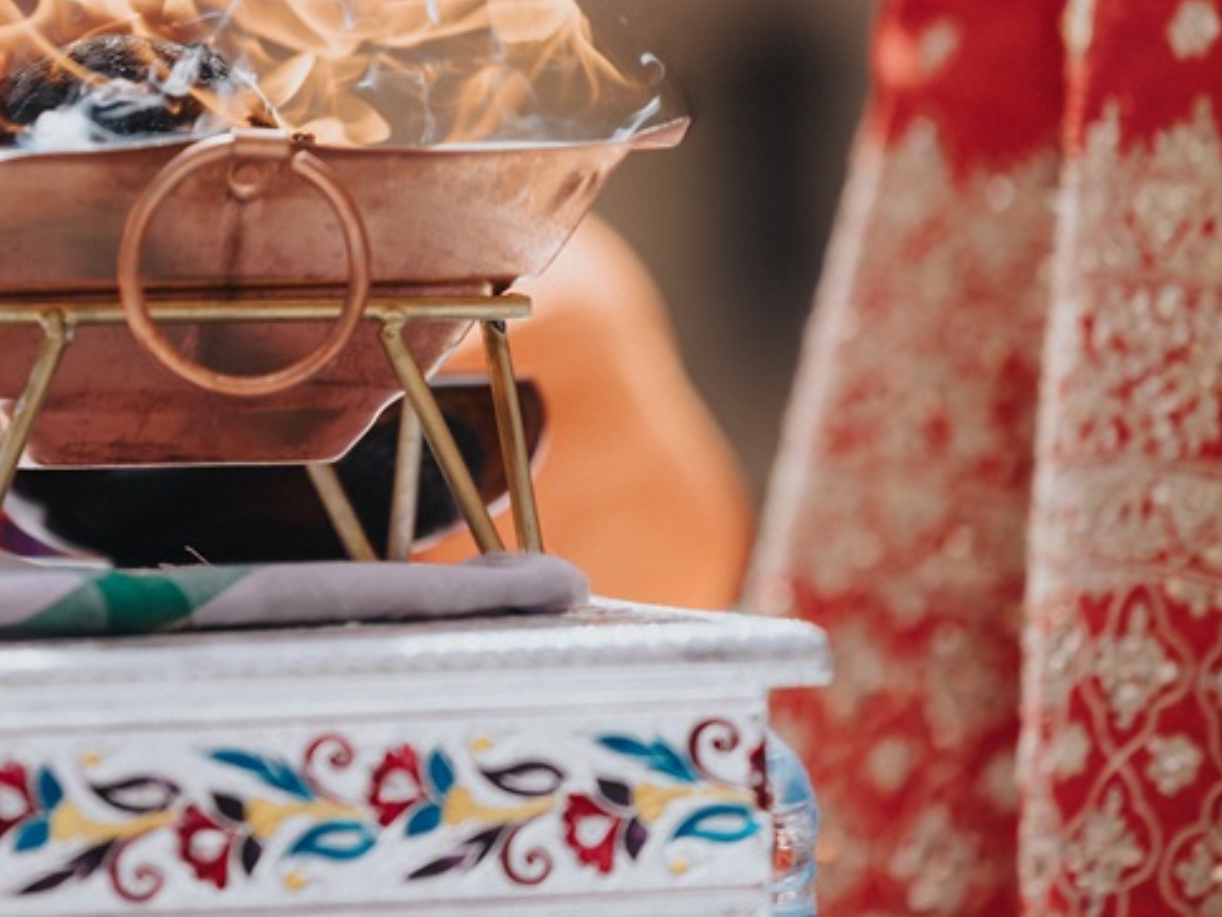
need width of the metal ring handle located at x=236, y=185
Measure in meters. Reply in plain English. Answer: About 0.069 m, judging by the image.
